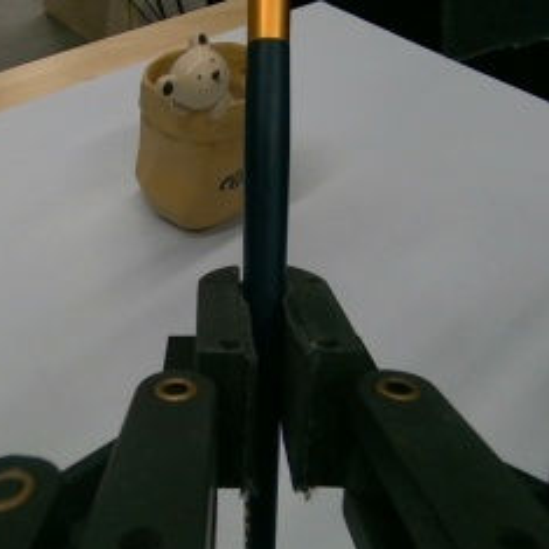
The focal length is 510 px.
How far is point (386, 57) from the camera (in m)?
0.442
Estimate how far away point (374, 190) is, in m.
0.322
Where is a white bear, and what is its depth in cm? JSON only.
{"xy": [192, 87], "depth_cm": 22.3}
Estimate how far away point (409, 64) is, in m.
0.434
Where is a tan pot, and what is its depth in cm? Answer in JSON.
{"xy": [190, 155], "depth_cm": 25.7}
